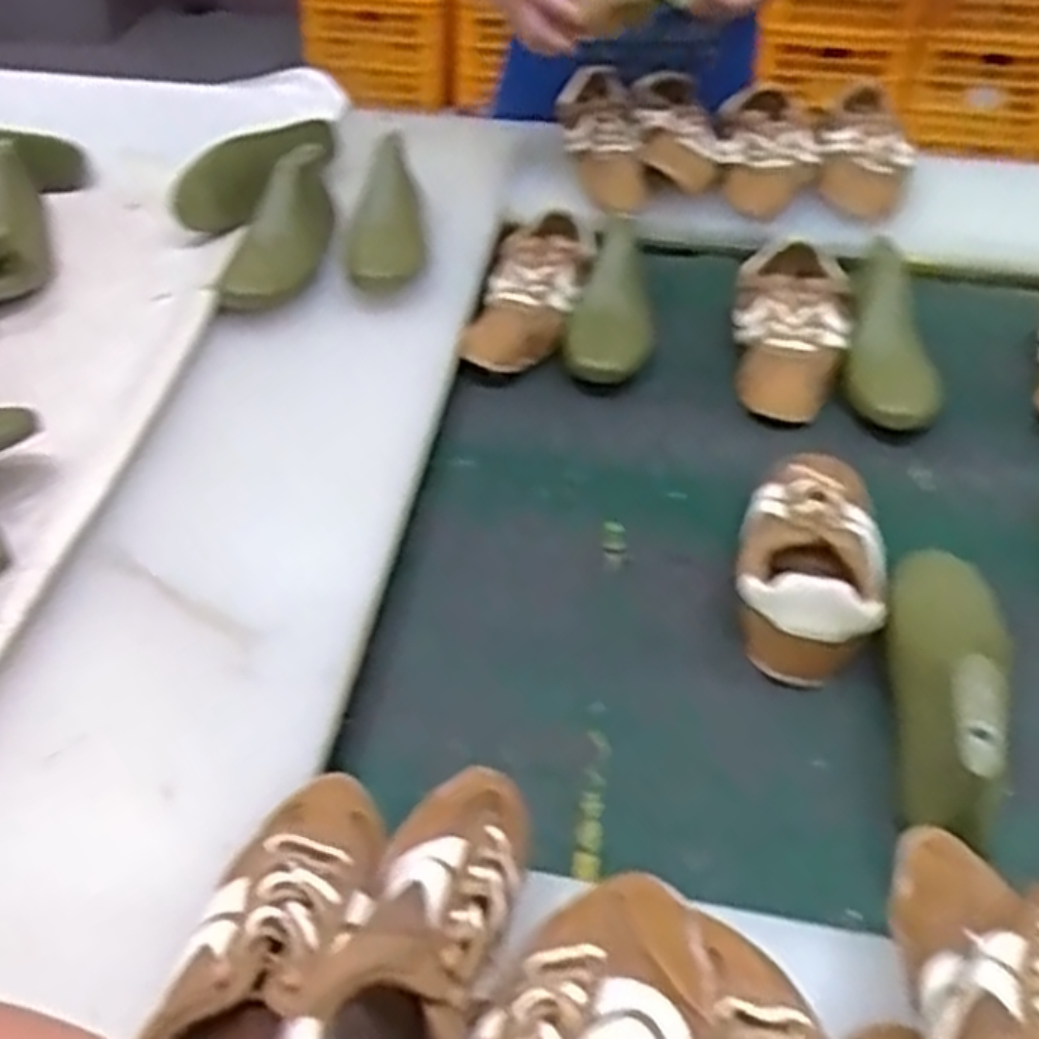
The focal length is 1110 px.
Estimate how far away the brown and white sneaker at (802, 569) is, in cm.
86.3
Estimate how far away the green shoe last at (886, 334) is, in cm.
108.0
